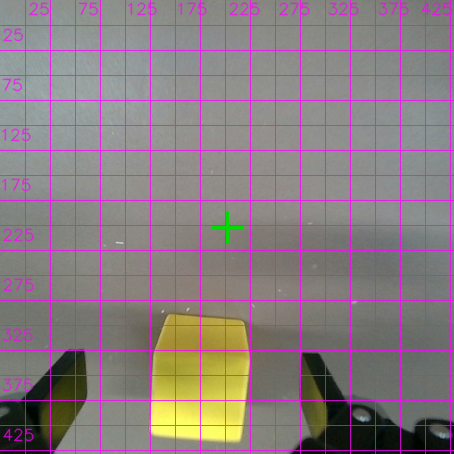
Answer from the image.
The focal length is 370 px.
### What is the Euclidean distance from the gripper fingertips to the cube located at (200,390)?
0.033 metres.

